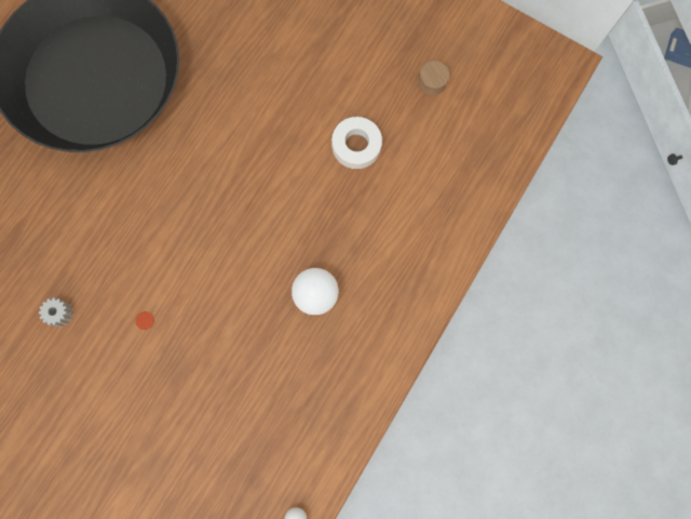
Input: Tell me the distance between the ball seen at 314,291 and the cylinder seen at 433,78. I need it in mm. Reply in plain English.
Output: Around 330 millimetres, point to point.
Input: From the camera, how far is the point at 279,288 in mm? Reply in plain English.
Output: Roughly 831 millimetres.
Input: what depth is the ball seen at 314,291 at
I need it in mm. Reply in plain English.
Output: About 774 millimetres from the camera.
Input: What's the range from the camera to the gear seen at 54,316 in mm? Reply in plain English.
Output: About 793 millimetres from the camera.
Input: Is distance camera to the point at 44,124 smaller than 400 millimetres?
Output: No
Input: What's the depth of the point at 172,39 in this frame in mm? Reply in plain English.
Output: Roughly 853 millimetres.
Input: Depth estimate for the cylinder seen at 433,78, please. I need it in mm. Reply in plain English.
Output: Around 870 millimetres.
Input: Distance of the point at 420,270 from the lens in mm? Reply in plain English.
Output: The camera is 840 millimetres from the point at 420,270.
